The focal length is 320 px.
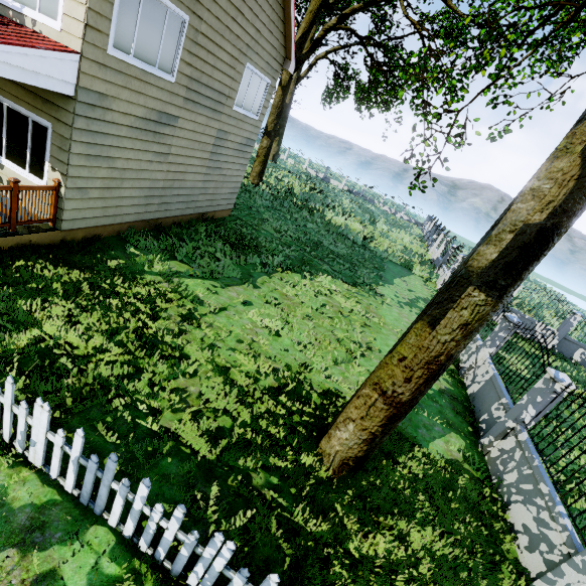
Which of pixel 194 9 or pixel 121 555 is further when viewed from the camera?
pixel 194 9

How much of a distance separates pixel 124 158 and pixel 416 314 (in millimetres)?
11763

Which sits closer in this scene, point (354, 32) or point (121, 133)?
point (121, 133)

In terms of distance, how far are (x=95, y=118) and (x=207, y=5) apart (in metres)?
4.00

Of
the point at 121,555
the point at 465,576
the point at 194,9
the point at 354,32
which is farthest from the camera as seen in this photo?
the point at 354,32

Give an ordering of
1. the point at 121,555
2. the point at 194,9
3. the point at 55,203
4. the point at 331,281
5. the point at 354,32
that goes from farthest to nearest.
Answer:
1. the point at 354,32
2. the point at 331,281
3. the point at 194,9
4. the point at 55,203
5. the point at 121,555

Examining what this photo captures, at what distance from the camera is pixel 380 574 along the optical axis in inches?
164

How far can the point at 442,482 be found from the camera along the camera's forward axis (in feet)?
19.6

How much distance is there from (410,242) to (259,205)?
16.5m

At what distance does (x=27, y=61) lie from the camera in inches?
197

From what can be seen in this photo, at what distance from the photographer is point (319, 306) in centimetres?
1028

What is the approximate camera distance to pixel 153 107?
764 cm

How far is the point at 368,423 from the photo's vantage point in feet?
15.5

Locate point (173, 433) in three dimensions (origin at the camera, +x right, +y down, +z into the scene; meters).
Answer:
(-1.72, 2.01, 4.60)

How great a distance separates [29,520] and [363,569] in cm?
388

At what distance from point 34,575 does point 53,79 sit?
7.08 meters

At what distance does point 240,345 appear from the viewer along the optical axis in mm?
6923

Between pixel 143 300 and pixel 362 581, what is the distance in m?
5.96

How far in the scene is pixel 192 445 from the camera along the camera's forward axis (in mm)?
4545

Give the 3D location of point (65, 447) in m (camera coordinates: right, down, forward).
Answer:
(-2.35, 1.59, 3.28)

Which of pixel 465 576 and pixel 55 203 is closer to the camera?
pixel 465 576

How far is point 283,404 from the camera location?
19.7 feet

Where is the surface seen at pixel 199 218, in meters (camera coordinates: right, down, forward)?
(-3.60, -2.87, 12.28)
